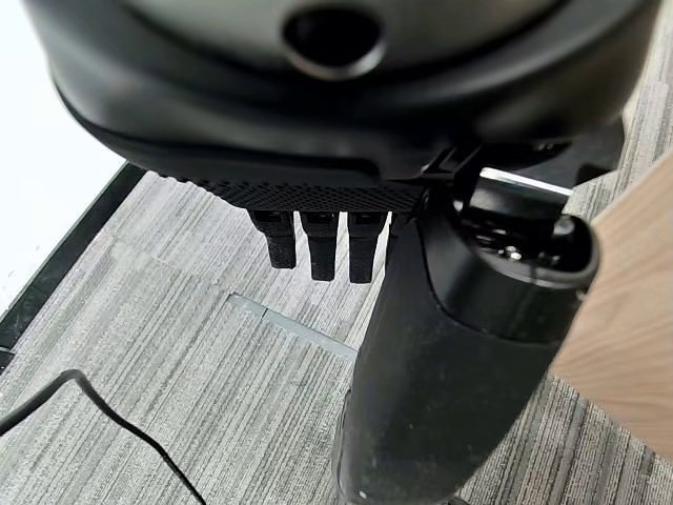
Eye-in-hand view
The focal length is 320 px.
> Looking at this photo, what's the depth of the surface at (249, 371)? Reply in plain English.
The distance from the camera to the surface at (249, 371) comes out to 21.5 inches.
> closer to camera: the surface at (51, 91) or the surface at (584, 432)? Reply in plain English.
When the surface at (51, 91) and the surface at (584, 432) are compared by distance to the camera, the closer is the surface at (584, 432).
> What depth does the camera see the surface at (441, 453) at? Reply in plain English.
From the viewpoint of this photo, the surface at (441, 453) is 2.8 inches away.
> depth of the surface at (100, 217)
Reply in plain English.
In this image, the depth of the surface at (100, 217) is roughly 26.6 inches.
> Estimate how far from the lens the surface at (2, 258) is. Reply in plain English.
The estimated depth of the surface at (2, 258) from the camera is 22.3 inches.
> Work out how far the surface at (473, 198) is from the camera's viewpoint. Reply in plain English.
The surface at (473, 198) has a depth from the camera of 2.3 inches.
